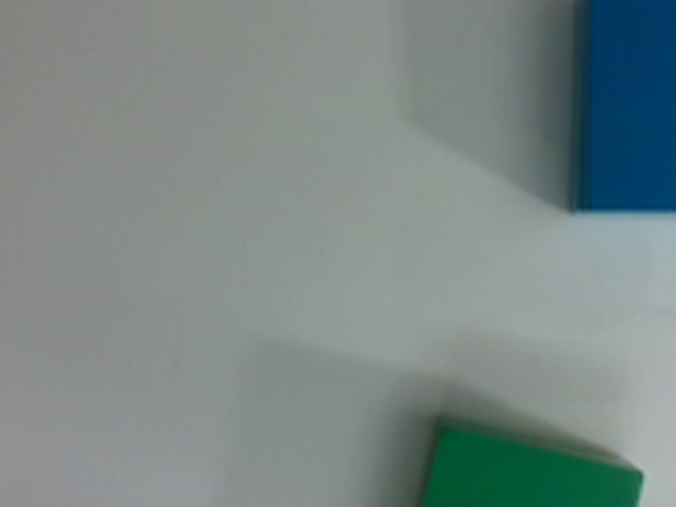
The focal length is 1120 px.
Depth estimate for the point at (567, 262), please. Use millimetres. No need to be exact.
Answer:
Around 345 mm.
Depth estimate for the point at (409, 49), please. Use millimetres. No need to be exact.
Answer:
Around 350 mm.
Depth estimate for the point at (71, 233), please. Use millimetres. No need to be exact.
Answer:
Around 353 mm.
